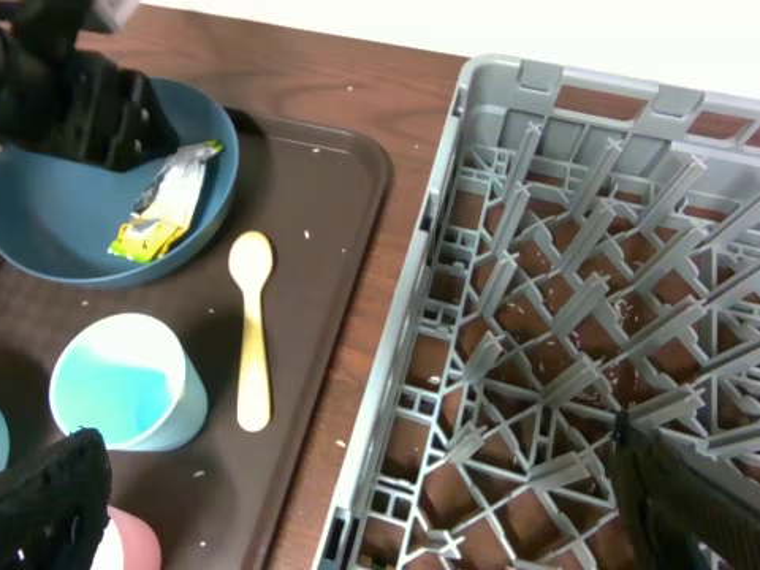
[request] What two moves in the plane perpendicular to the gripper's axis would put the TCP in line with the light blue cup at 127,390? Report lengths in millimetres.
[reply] 144 millimetres to the left and 128 millimetres down
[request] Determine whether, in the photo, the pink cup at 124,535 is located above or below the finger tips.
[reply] below
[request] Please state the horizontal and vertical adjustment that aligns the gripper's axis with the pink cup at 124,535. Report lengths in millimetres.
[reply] 118 millimetres to the left and 159 millimetres down
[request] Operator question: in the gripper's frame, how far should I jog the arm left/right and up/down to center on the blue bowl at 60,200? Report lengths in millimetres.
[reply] 250 millimetres to the left and 46 millimetres down
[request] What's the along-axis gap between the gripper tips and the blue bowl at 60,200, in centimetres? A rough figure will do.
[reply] 35 centimetres
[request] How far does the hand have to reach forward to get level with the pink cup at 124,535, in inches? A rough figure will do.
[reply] 4 inches
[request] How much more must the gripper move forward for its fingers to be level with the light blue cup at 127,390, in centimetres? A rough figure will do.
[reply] 20 centimetres
